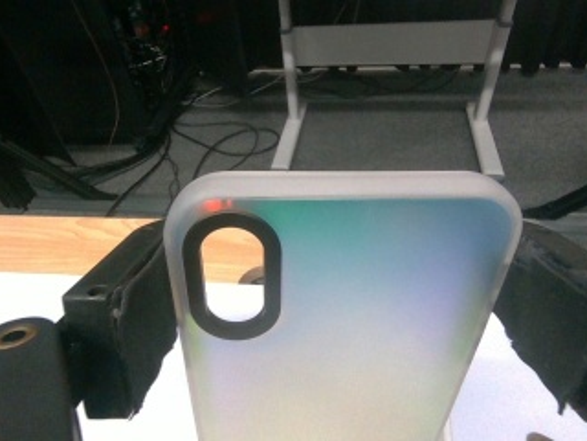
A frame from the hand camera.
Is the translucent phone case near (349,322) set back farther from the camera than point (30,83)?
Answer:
No
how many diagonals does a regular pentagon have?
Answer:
A regular pentagon has five diagonals.
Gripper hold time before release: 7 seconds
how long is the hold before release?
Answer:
7 seconds
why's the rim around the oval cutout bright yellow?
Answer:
it isn't, the rim is black
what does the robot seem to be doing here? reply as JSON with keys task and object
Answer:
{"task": "holding between gripper jaws", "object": "phone case"}
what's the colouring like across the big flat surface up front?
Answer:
It has a soft iridescent gradient, going from teal and blue through lilac to pale yellowish.
